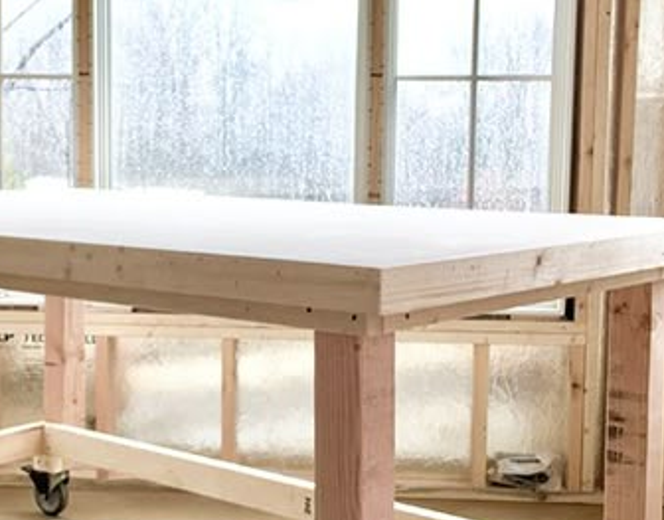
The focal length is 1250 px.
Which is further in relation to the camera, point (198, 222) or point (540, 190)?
point (540, 190)

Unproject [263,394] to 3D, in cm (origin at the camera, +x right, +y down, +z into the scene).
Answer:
(-25, 49, 450)

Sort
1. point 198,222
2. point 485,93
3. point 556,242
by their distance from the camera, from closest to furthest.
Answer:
point 556,242
point 198,222
point 485,93

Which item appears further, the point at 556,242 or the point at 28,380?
the point at 28,380

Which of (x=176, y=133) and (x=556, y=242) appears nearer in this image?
(x=556, y=242)

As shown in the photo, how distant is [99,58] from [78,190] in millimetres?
734

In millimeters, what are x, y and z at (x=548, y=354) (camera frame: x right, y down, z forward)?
(761, 337, 4483)

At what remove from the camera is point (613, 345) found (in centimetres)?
275

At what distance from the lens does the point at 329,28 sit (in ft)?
14.4

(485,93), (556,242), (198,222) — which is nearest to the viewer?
(556,242)

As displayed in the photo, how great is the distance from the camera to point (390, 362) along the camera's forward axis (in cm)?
190

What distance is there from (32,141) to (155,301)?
8.35ft

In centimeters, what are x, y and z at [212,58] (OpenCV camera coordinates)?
(-42, -71, 442)

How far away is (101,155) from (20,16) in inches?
22.5

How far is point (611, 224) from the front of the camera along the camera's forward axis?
8.30 feet

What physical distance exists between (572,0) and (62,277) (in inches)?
105

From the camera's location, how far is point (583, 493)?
447 centimetres

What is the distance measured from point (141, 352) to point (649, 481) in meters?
2.23

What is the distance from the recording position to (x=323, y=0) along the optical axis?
438cm

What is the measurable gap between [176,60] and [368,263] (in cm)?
281

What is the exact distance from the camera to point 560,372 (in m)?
4.48

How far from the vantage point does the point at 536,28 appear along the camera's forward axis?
437 centimetres

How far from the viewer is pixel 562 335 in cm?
436
